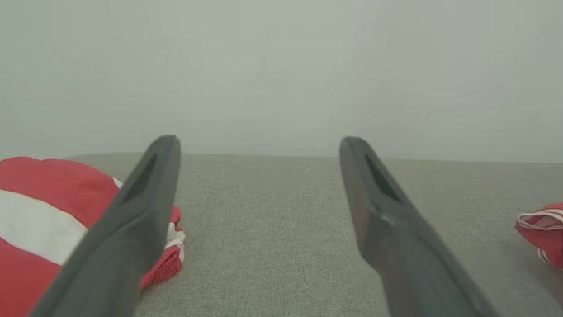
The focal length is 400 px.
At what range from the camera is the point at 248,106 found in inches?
26.08

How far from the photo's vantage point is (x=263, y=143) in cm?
69.0

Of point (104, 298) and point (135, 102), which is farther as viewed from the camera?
point (135, 102)

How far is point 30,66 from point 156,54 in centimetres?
21.4

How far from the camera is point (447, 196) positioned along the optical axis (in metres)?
0.433

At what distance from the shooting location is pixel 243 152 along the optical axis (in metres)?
0.695

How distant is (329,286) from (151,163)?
0.240 m

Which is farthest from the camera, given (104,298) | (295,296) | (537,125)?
(537,125)

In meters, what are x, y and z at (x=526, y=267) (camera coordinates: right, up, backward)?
(0.195, -0.086, -0.335)

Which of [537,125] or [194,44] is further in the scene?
[537,125]

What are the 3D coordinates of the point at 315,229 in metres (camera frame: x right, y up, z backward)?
(0.031, -0.063, -0.363)

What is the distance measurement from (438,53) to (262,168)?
0.367m

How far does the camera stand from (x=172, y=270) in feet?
0.996

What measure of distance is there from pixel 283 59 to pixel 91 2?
314mm

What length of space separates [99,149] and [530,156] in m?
0.755

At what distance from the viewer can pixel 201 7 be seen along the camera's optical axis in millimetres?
593

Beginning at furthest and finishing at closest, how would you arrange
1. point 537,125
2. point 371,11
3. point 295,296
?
point 537,125, point 371,11, point 295,296

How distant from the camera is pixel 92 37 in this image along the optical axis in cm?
60.3

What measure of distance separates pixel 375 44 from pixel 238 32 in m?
0.216

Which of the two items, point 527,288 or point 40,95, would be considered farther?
point 40,95

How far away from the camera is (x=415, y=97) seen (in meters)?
0.671

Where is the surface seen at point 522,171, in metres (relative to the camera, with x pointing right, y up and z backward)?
(0.289, -0.015, -0.501)

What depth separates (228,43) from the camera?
618 mm
